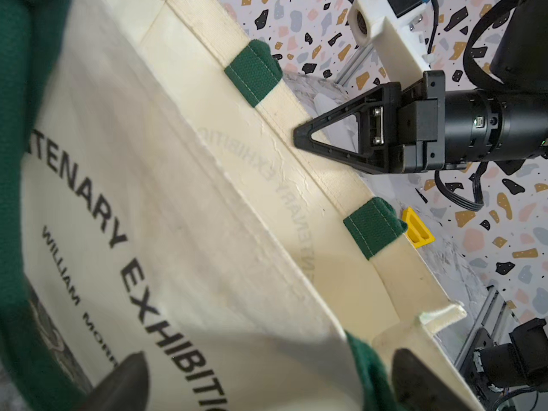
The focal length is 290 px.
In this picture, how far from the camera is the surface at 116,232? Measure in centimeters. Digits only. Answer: 11.2
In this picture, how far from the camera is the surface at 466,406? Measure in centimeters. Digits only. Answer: 6.9
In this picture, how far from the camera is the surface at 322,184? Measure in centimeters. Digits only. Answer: 25.6
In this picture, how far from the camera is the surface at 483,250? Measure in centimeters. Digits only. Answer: 78.9
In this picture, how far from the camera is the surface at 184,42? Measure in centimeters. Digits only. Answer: 22.4
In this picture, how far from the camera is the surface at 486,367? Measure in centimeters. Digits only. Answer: 52.4
